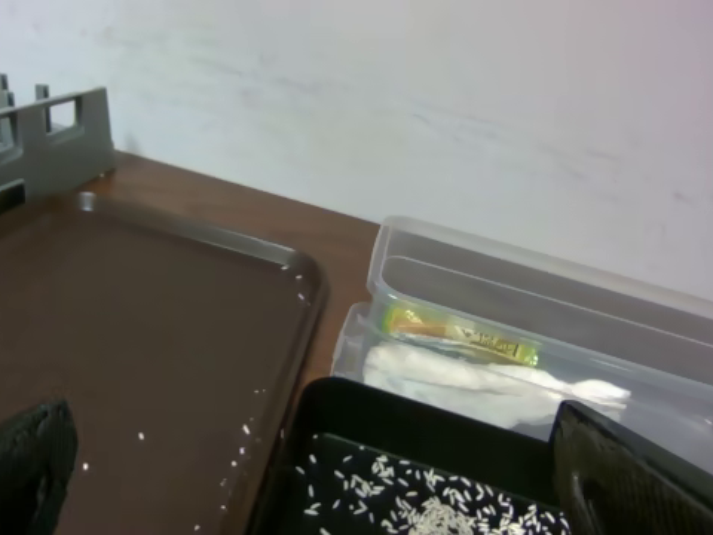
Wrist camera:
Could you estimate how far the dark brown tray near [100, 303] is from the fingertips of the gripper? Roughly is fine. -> 321 millimetres
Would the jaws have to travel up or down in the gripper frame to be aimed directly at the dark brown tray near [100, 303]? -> down
